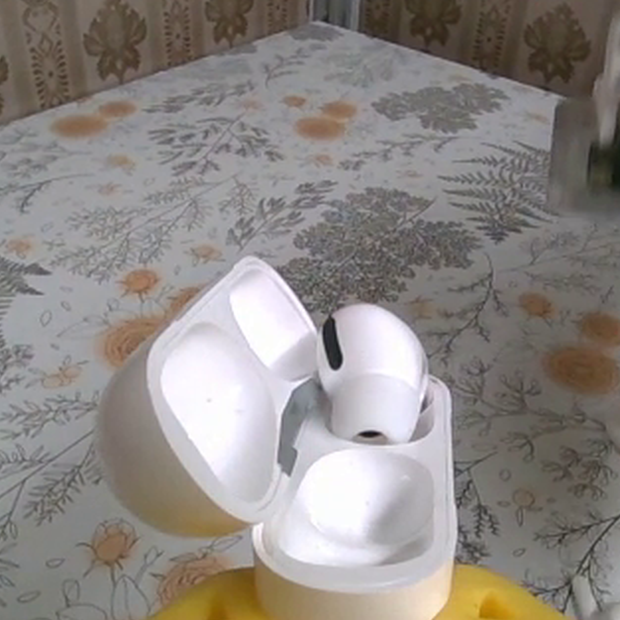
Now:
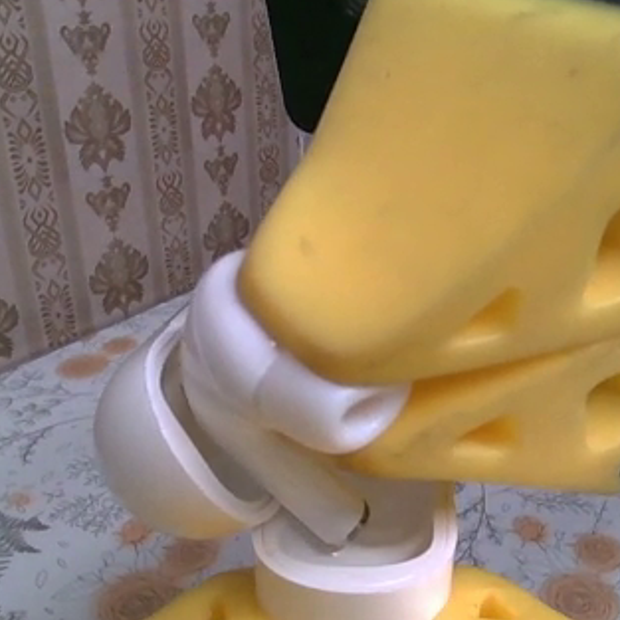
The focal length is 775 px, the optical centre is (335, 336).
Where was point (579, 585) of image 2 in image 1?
[581, 357]
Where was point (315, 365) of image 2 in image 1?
moved
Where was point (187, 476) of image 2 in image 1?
moved
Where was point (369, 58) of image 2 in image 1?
out of view
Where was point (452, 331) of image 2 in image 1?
out of view
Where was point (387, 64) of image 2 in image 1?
out of view
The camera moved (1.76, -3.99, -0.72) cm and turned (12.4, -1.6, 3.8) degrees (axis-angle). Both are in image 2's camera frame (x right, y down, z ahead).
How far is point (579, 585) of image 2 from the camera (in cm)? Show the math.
Match in image 1: (581, 357)
Lens distortion: small
Corrected for the turn = (581, 357) rotated by (-12.4, 1.6, -3.8) degrees = (619, 511)
Disparity in y = 511 - 585 = -74 px
Pixels from centre = 511 - 336 = 175 px
Depth = (focal length · move down - pixels from centre · move ahead) / disparity = (775 · (-3.99) - 175 · (-0.72)) / (-74) = (-3092.25 - (-126)) / (-74) = -2966.25 / (-74) = 40.1 cm
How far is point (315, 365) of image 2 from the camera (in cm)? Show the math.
Match in image 1: it moved, so can't triangulate
Estimated depth ≈ 6.2 cm
